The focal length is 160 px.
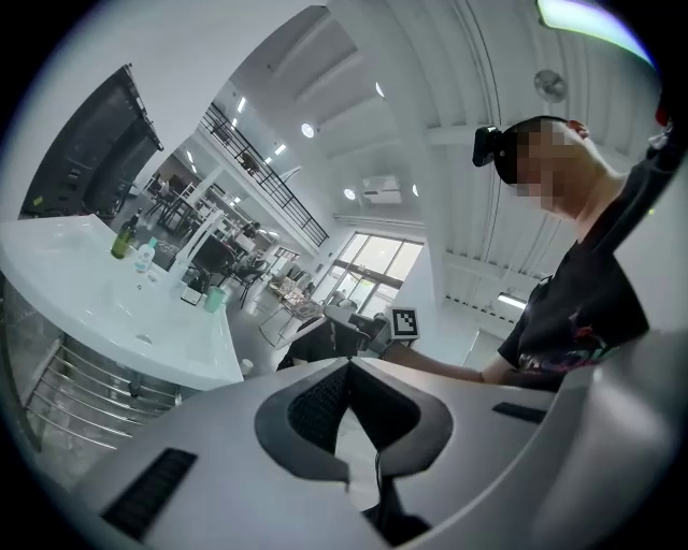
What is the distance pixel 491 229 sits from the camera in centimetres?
155.1

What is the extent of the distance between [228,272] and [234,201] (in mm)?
3791

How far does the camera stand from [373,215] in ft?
20.11

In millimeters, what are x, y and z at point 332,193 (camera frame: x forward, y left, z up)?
(6362, 555, 3429)

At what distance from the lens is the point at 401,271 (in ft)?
16.41

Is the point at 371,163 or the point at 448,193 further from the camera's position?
the point at 371,163

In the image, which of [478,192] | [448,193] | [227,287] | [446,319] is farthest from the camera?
[446,319]

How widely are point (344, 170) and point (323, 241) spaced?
123.59 inches

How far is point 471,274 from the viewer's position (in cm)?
249.3

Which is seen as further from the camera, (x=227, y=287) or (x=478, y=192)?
(x=227, y=287)

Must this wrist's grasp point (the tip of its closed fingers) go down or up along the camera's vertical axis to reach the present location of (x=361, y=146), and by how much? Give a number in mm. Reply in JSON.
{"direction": "up", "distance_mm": 3843}

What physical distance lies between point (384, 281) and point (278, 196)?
4792mm

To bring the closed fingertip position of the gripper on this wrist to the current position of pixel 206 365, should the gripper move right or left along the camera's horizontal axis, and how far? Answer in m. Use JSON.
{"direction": "left", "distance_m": 0.337}

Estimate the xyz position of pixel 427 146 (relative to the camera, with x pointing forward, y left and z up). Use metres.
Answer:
(1.172, -0.749, 1.193)

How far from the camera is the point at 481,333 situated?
121.15 inches

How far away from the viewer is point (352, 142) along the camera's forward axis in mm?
4041

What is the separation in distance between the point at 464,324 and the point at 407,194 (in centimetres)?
397.6

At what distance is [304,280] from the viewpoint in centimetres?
608.8

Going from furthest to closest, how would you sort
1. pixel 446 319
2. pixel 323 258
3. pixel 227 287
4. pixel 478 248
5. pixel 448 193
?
pixel 323 258, pixel 446 319, pixel 227 287, pixel 478 248, pixel 448 193

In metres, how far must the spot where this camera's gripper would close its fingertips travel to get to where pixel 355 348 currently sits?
0.21

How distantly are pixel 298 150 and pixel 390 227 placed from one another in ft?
13.97

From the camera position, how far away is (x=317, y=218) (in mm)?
6582

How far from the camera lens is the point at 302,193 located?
5.75 meters

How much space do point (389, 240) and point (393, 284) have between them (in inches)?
72.10

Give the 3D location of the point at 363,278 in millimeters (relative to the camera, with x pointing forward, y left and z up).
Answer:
(5563, -617, -108)

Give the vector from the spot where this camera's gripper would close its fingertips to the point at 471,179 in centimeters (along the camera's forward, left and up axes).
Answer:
(117.0, -127.9, 104.0)

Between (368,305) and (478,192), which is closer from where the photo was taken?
(478,192)
